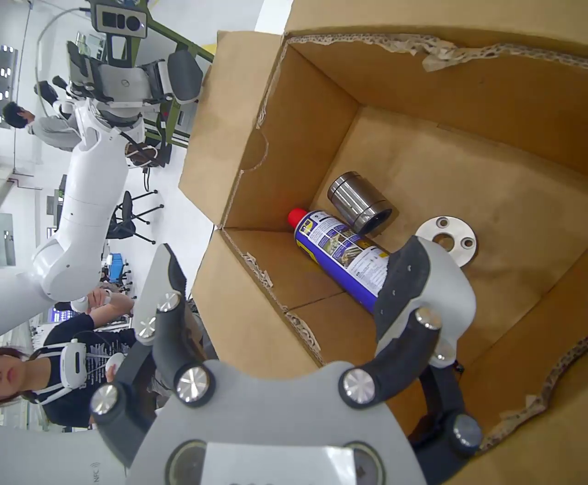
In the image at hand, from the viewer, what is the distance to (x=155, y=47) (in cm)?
132.4

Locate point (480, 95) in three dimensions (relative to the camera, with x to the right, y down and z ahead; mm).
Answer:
(141, -98, 141)

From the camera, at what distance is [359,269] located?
0.800ft

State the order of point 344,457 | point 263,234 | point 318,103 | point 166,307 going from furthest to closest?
point 263,234, point 318,103, point 166,307, point 344,457

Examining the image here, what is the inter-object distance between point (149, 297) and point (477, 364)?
11.45 inches

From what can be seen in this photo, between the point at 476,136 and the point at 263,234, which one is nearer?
the point at 476,136

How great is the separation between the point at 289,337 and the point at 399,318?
0.140 m

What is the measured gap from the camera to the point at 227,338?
0.857ft

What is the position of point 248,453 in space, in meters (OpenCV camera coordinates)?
(-0.008, 0.050, 0.046)

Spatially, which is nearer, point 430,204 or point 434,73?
point 434,73

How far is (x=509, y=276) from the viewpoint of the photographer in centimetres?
19.4

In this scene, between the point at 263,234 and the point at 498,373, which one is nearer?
the point at 498,373

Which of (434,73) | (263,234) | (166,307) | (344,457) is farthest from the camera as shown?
(263,234)

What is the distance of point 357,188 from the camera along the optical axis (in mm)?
266

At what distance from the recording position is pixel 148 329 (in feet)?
0.251

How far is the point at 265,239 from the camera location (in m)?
0.313

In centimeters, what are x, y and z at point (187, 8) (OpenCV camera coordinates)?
(-126.0, -294.3, 263.1)

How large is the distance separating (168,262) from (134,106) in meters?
0.298

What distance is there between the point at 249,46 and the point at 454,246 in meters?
0.307

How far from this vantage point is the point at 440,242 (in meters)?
0.230

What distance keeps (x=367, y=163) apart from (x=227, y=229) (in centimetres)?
21.6

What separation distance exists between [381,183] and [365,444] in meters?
0.292

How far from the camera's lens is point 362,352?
0.198 m
